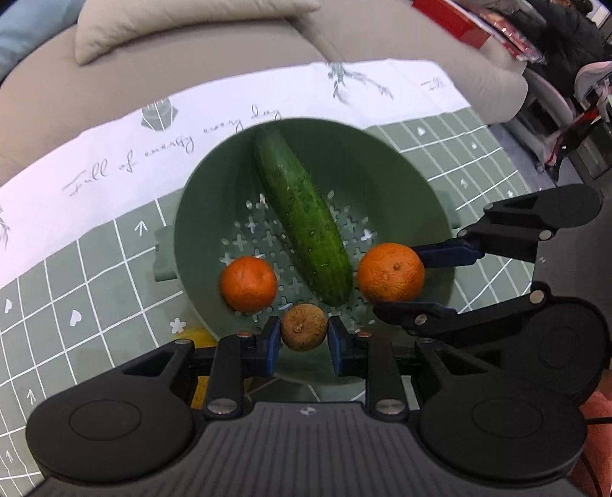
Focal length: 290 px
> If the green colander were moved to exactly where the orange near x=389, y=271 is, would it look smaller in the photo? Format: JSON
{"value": "no"}
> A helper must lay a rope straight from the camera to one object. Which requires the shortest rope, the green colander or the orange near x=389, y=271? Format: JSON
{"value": "the orange"}
